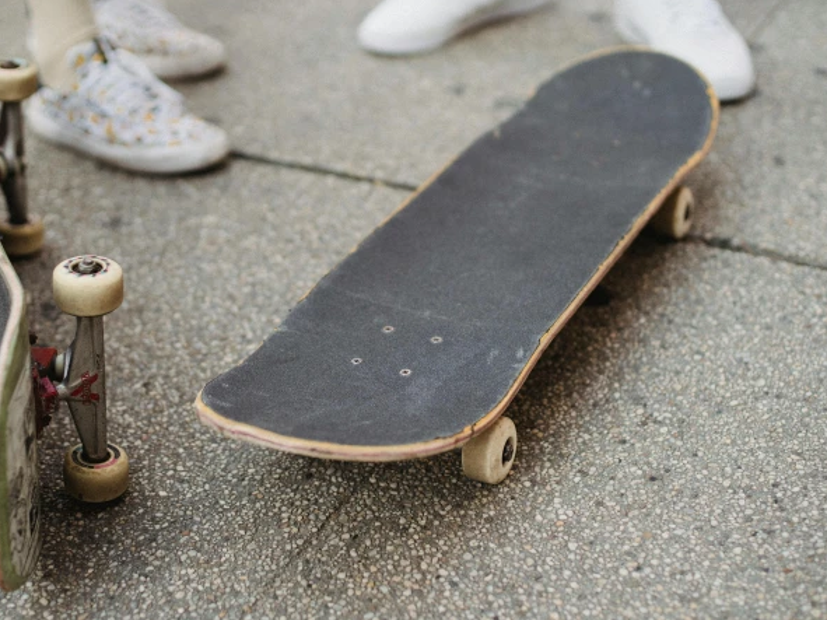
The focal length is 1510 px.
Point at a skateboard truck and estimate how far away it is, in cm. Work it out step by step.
Position in the image: (88, 375)
Edge pixels: (83, 258), (91, 501)
Size in pixels = sqrt((91 - 83)^2 + (501 - 258)^2) = 243 px
Real size: about 23.3 cm
Depth = focal length * real size / size in pixels = 1510 * 23.3 / 243 = 144.8 cm
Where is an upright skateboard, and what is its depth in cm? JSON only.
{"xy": [3, 301], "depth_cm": 138.8}
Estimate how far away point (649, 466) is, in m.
1.541
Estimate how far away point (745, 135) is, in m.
2.115
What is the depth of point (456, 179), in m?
1.826
